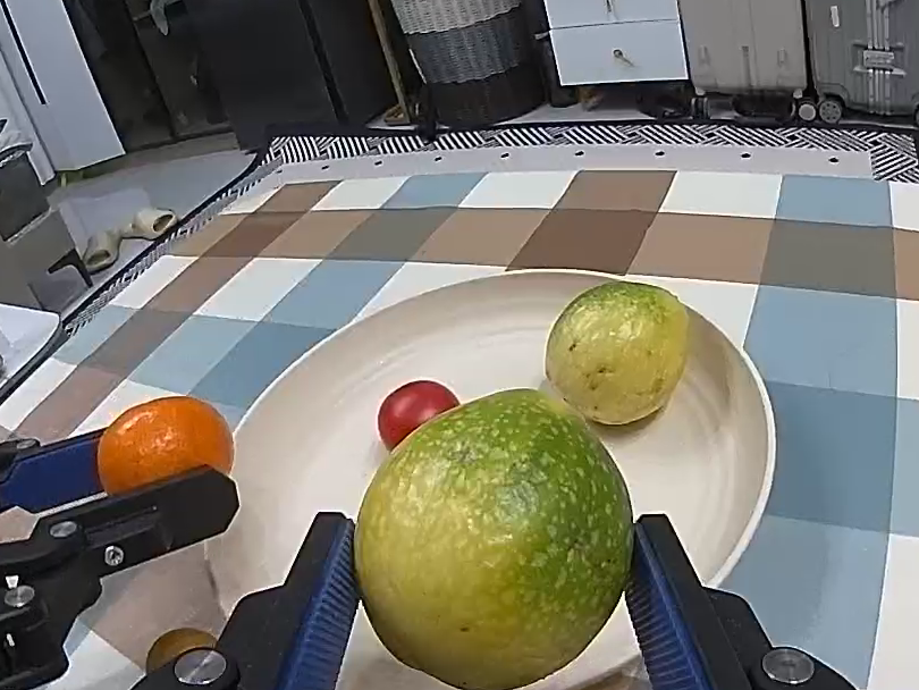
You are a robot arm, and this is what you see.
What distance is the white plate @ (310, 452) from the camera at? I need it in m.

0.30 m

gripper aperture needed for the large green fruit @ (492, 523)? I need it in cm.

5 cm

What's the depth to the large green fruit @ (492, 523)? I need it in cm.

11 cm

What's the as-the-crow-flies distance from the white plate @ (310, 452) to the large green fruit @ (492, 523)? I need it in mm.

207 mm

